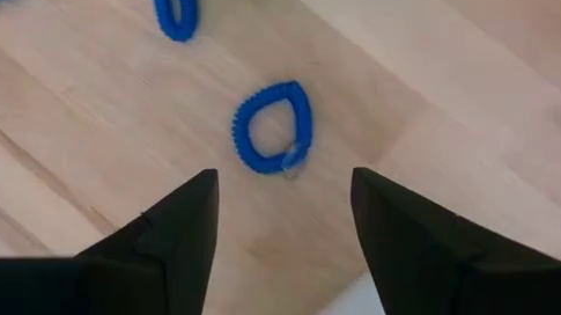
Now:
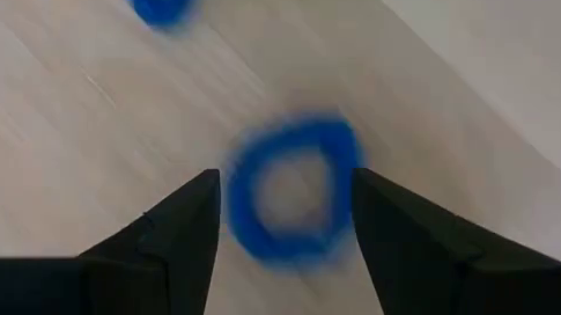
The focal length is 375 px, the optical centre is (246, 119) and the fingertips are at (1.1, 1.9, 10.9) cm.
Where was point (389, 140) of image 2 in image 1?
[326, 92]
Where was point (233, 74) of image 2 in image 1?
[228, 63]
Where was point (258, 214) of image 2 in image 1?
[253, 144]
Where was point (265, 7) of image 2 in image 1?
[243, 21]
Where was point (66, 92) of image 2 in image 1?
[126, 87]
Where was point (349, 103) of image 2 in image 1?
[300, 73]
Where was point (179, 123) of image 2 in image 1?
[199, 97]
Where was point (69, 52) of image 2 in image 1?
[126, 63]
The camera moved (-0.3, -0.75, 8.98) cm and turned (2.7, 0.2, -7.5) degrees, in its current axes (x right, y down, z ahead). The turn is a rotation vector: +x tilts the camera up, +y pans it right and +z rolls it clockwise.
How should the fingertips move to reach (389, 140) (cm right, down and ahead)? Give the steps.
Same point in image 1: (326, 92)
Lens distortion: small
Without the rotation = (326, 92) rotated by (-2.7, -0.2, 7.5) degrees = (326, 120)
Disparity in x = 326 − 389 = -63 px
Pixels from centre = 326 − 246 = 80 px
Depth = (focal length × move right − pixels from centre × move ahead) ÷ disparity = (375 × (-0.3) − 80 × 8.98) ÷ (-63) = (-112.5 − 718.4) ÷ (-63) = -830.9 ÷ (-63) = 13.2 cm
Right of the camera = (x − centre x) × depth ÷ focal length = (389 − 246) × 13.2 ÷ 375 = 5.0 cm
Down from the camera = (y − centre y) × depth ÷ focal length = (140 − 119) × 13.2 ÷ 375 = 0.7 cm
From the fingertips = (right, down, depth) − fingertips = (5.0, 0.7, 13.2) − (1.1, 1.9, 10.9) = (3.9, -1.2, 2.3) cm
Between the fingers? no
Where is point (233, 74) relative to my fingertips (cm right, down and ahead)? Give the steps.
Same point in image 1: (228, 63)
Lens distortion: small
Without the rotation = (228, 63) rotated by (-2.7, -0.2, 7.5) degrees = (233, 79)
Disparity in y = 79 − 74 = 5 px, too small to triangulate
Depth ≈ 13.5 cm
Right of the camera = (x − centre x) × depth ÷ focal length = (233 − 246) × 13.5 ÷ 375 = -0.5 cm
Down from the camera = (y − centre y) × depth ÷ focal length = (74 − 119) × 13.5 ÷ 375 = -1.6 cm
From the fingertips = (right, down, depth) − fingertips = (-0.5, -1.6, 13.5) − (1.1, 1.9, 10.9) = (-1.6, -3.5, 2.6) cm
Between the fingers? no
